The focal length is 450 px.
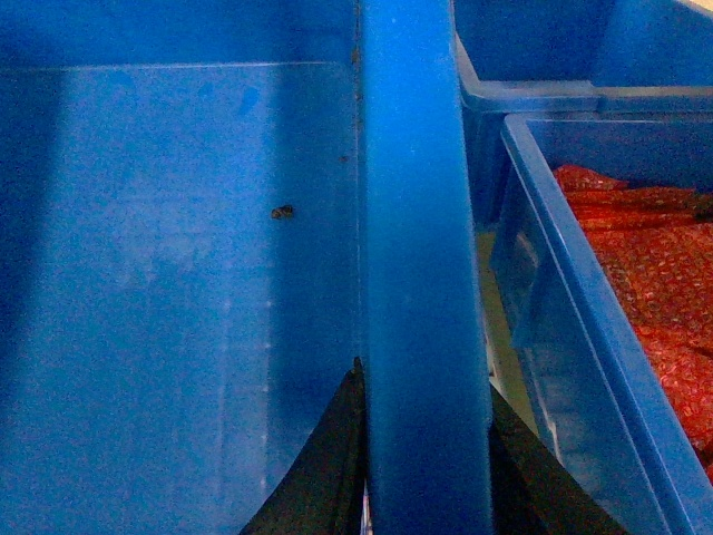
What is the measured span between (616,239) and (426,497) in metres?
0.40

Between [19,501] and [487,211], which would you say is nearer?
[19,501]

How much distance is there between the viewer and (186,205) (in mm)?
243

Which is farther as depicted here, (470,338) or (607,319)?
(607,319)

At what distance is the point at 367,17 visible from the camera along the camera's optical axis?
0.08m

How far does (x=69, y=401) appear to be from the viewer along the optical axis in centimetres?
21.0

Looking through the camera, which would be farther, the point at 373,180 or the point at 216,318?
the point at 216,318

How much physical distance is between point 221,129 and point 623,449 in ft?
0.89

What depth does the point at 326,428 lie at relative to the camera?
78 millimetres

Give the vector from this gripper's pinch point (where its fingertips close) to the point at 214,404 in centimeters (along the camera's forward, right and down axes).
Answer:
(10.8, -8.0, 3.7)

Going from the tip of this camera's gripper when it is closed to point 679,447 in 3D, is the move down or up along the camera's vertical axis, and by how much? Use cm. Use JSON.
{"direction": "down", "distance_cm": 4.7}

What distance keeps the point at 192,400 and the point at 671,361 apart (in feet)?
0.97

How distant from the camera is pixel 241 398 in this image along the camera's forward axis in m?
0.21

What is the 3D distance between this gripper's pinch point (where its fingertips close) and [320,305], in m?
0.15

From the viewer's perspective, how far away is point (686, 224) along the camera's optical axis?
395 mm

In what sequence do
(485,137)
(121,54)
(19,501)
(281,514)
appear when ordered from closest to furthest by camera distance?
(281,514) → (19,501) → (121,54) → (485,137)

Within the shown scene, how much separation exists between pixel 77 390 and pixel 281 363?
0.320 ft

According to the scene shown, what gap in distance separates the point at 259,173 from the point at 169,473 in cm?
15.9

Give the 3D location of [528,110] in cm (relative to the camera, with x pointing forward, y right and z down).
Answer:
(38.4, 14.2, -14.4)

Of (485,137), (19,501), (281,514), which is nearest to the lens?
(281,514)

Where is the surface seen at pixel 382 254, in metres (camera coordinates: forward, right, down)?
(0.070, 0.003, -0.004)

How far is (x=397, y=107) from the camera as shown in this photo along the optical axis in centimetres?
7.6

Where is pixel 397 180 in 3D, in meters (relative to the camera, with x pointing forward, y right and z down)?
(0.073, 0.005, -0.016)

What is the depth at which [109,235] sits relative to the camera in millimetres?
242

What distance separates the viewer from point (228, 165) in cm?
25.2

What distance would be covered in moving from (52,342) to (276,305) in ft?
0.37

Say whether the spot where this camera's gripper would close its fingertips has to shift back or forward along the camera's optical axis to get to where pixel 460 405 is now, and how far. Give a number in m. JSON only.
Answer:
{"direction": "back", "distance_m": 0.035}
